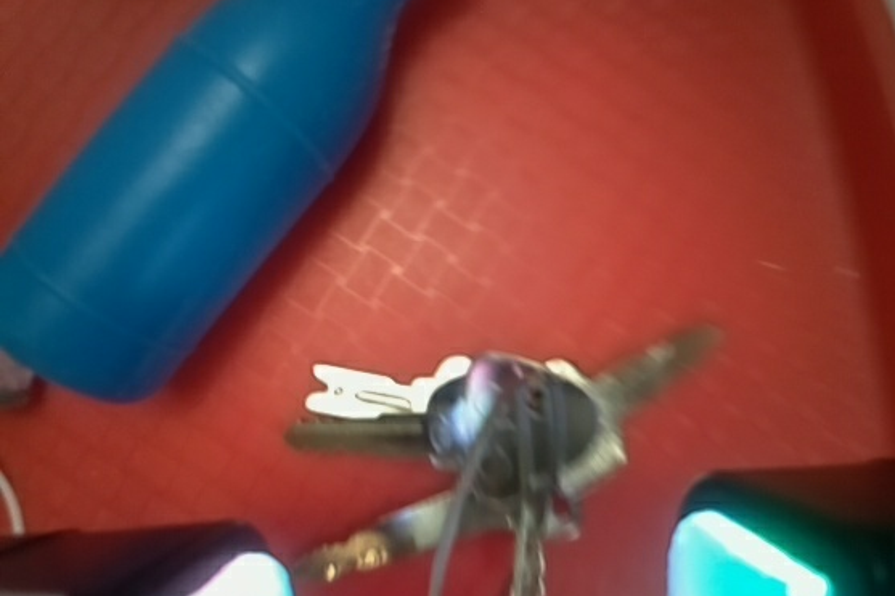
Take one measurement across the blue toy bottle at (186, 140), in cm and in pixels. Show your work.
Physical span ~ 3.2 cm
Endpoints: (130, 94), (292, 226)
Span in pixels = sqrt((292 - 130)**2 + (226 - 94)**2) = 209 px
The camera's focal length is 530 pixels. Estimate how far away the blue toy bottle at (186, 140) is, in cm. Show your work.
Depth = focal length * physical span / span in pixels = 530 * 3.2 / 209 = 8.1 cm
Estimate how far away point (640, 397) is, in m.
0.117
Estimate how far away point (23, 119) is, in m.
0.102
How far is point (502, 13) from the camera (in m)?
0.113
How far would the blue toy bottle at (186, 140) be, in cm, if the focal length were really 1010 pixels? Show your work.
Depth = focal length * physical span / span in pixels = 1010 * 3.2 / 209 = 15.5 cm
